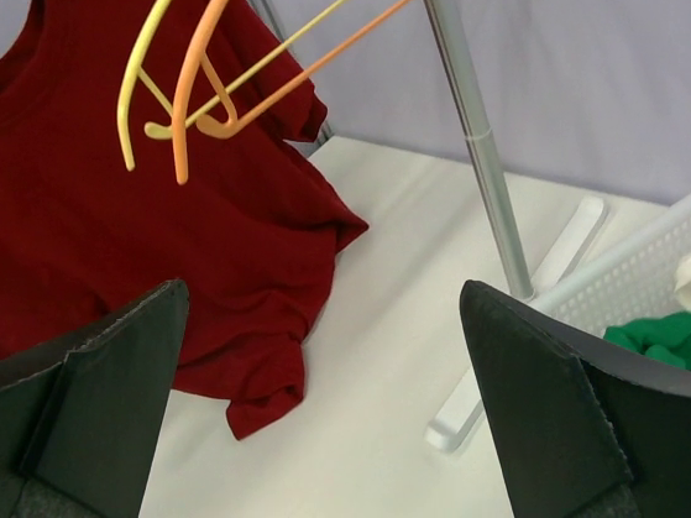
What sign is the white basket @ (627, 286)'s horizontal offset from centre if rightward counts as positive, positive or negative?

positive

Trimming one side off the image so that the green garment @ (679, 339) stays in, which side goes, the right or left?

left

